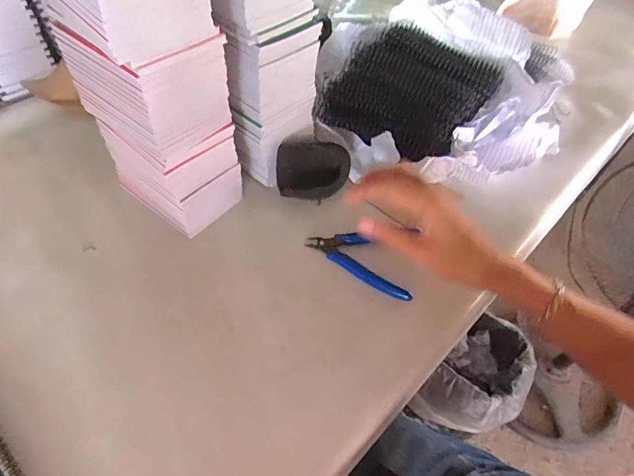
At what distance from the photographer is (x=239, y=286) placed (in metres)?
0.411

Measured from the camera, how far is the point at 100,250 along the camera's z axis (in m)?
0.439

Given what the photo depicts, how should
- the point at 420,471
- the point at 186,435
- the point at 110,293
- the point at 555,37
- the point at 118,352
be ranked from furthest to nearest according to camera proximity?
the point at 555,37, the point at 420,471, the point at 110,293, the point at 118,352, the point at 186,435

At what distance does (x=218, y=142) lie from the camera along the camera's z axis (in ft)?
1.332

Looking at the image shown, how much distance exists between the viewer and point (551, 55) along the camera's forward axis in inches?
26.10

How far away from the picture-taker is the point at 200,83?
34.6cm

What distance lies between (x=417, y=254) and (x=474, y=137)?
0.218m

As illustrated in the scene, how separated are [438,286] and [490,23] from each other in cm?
34.9

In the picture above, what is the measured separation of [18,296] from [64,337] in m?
0.079

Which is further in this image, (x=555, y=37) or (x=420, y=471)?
(x=555, y=37)

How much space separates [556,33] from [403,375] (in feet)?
2.324

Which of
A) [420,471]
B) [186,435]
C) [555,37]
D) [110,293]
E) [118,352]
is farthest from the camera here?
[555,37]

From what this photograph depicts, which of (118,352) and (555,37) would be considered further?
(555,37)

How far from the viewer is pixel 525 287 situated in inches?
13.63

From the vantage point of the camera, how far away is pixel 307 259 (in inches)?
17.21

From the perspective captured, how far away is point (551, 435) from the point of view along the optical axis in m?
1.042

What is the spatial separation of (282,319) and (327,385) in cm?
7.4

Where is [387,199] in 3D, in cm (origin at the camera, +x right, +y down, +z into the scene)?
(6.2, -3.4, 36.2)

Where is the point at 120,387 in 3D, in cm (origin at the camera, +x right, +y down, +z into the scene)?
(-16.4, 12.4, 34.0)

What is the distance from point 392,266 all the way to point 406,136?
14.7 centimetres

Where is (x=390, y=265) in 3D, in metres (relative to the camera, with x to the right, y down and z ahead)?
(0.075, 0.028, 0.417)

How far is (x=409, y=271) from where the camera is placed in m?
0.410

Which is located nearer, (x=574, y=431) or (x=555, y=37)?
(x=555, y=37)
